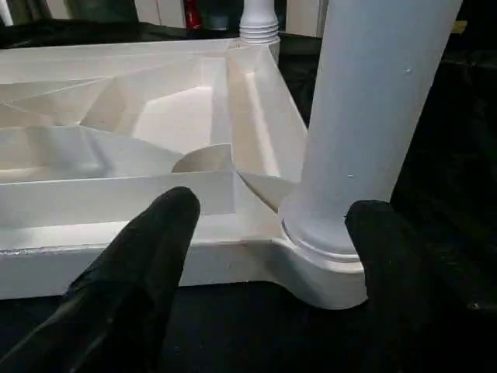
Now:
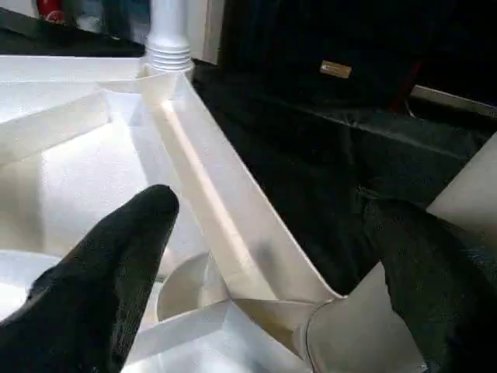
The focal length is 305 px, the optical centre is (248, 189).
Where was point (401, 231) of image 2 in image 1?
on the gripper
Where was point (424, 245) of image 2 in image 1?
on the gripper
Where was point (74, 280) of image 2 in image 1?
on the gripper
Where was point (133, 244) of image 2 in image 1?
on the gripper
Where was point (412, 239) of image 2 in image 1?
on the gripper
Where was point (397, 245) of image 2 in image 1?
on the gripper
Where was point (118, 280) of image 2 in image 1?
on the gripper
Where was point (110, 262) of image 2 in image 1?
on the gripper
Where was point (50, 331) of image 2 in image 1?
on the gripper
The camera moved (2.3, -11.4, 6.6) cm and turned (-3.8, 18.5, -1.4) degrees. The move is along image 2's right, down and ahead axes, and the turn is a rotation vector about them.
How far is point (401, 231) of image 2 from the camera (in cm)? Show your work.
In image 1: it moves with the camera, so can't triangulate
Depth ~ 8.1 cm
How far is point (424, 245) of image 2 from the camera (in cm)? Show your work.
In image 1: it moves with the camera, so can't triangulate
Depth ~ 7.3 cm
